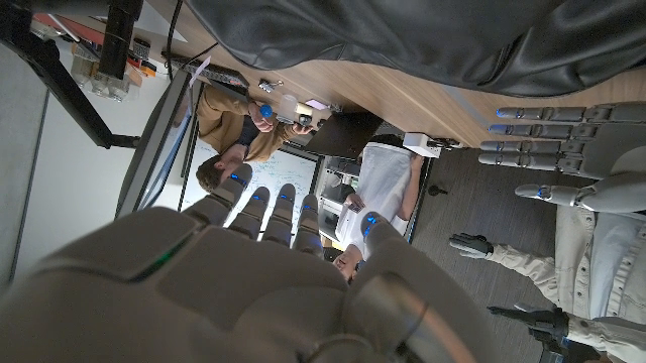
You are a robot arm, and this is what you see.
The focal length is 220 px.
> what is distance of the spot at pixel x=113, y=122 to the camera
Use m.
1.57 meters
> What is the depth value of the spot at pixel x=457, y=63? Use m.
0.22 meters
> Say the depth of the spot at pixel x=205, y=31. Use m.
0.56 meters
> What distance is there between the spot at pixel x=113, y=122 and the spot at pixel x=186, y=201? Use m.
0.69 meters
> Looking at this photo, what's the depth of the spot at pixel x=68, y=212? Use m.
1.58 meters
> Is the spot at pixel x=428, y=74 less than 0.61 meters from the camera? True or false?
True
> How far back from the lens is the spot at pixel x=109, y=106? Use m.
1.53 meters
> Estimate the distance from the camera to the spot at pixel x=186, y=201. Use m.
1.84 meters
